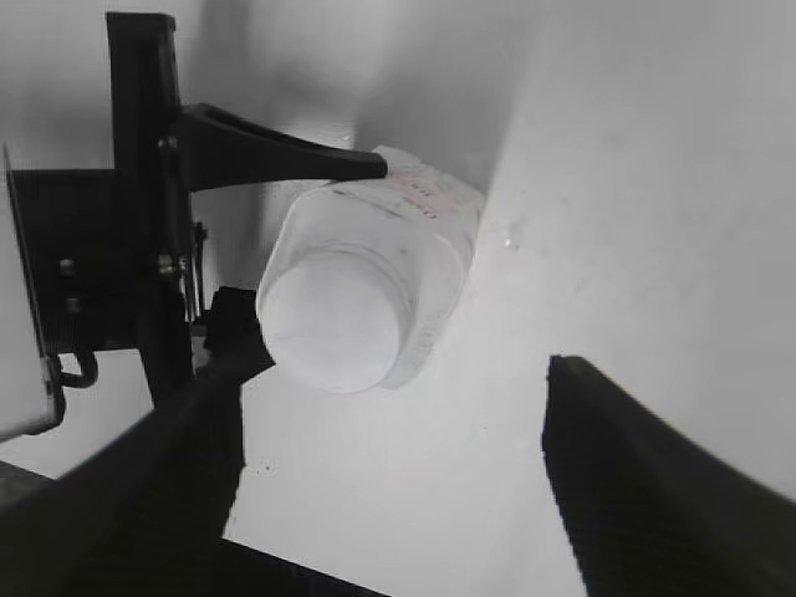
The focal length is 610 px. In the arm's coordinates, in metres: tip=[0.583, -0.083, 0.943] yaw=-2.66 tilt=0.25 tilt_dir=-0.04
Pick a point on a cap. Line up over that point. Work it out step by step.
Cap: at (333, 317)
Where the gripper would land: (437, 299)
Offset right in the picture ≈ -0.024 m
Offset up in the picture ≈ 0.001 m
Picture right, in the arm's axes = (cos(yaw), sin(yaw)) = (cos(-2.66), sin(-2.66)) = (-0.886, -0.463)
Picture up, in the arm's axes = (-sin(yaw), cos(yaw)) = (0.463, -0.886)
Move = offset right · picture right + offset up · picture up = -0.024 · (-0.886, -0.463) + 0.001 · (0.463, -0.886) = (0.022, 0.010) m
Goal = tip + move = (0.583, -0.083) + (0.022, 0.010) = (0.605, -0.073) m
Distance to move = √(0.022² + 0.010²) = 0.024 m
Lined up before moving (within 0.02 m)? 0.024 ≥ 0.02, so no
